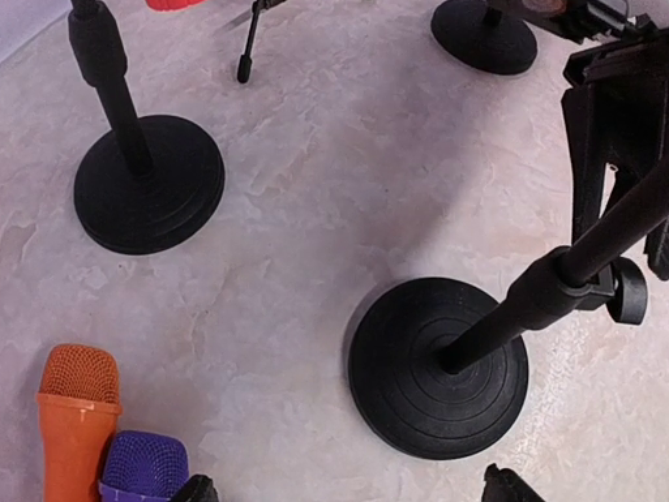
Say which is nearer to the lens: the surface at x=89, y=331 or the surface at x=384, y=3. the surface at x=89, y=331
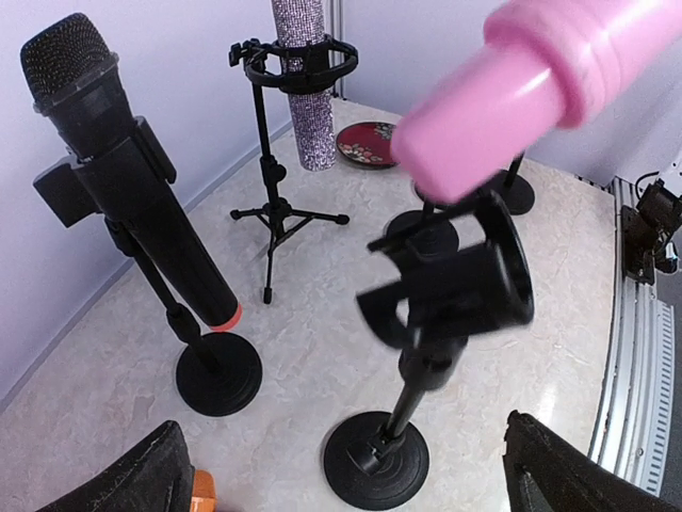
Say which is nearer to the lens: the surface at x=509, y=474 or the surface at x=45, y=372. the surface at x=509, y=474
